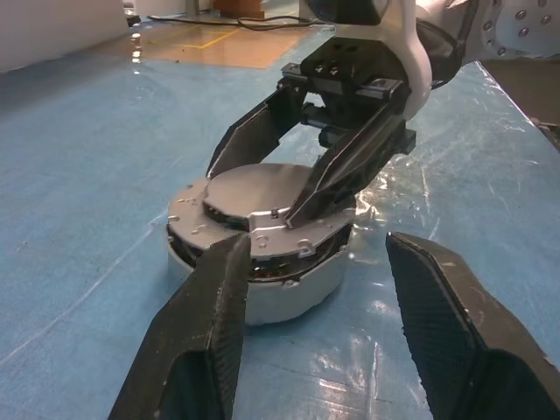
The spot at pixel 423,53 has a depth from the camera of 0.179 metres.
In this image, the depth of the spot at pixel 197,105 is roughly 0.413 metres.
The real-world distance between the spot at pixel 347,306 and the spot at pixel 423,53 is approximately 0.137 metres.
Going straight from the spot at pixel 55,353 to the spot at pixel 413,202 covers 0.225 metres.
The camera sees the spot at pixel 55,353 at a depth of 0.149 metres.
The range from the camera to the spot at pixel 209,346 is 0.061 metres.
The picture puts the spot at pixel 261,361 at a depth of 0.146 metres.
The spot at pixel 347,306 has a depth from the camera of 0.169 metres.
